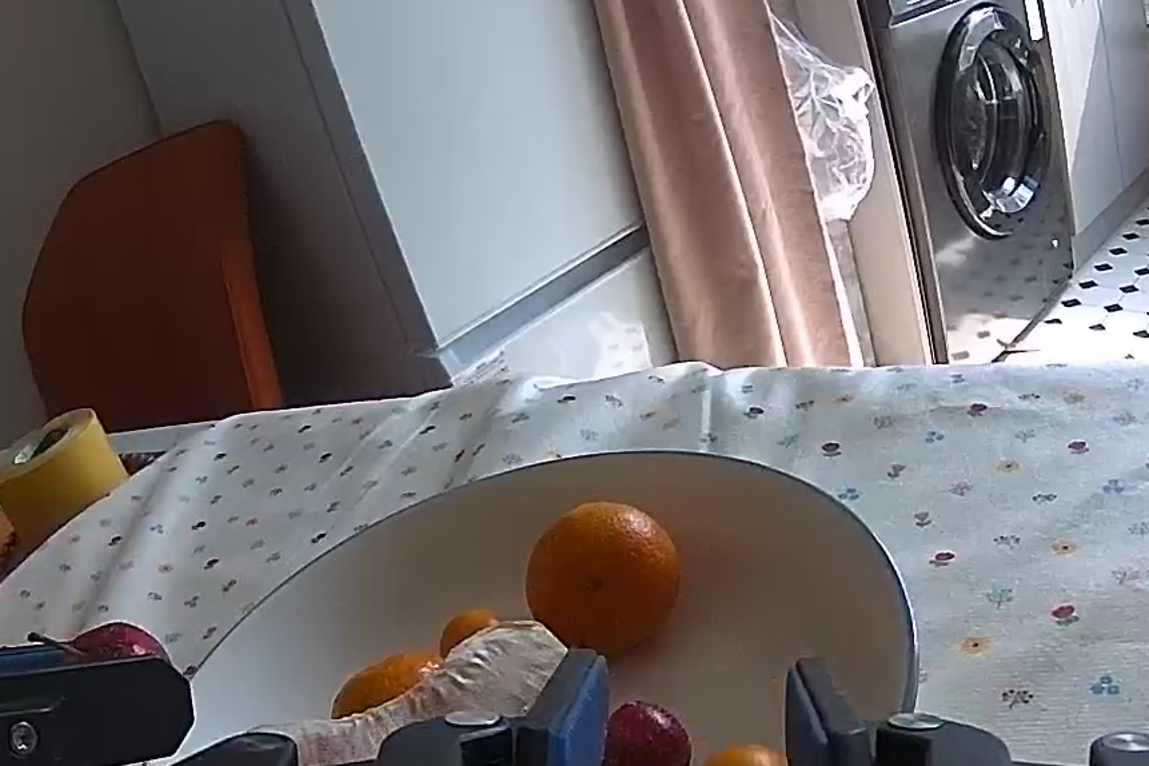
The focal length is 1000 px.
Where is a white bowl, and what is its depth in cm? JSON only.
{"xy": [785, 577], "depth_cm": 26.2}
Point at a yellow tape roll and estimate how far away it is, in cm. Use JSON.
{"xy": [66, 462], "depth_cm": 47.2}
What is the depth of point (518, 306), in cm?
107.9
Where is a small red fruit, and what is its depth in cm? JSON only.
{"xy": [645, 738], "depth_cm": 22.5}
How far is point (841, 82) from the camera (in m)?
1.342
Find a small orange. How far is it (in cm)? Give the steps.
Pixel: (599, 582)
Endpoints: (547, 527), (660, 625)
Size in the image = √((660 − 547)² + (625 − 527)²) = 150 px
Physical size ≈ 4.1 cm
Distance from the camera = focal length × physical size ÷ size in the image = 1000 × 4.1 ÷ 150 = 27.3 cm
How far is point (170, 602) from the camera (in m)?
0.385
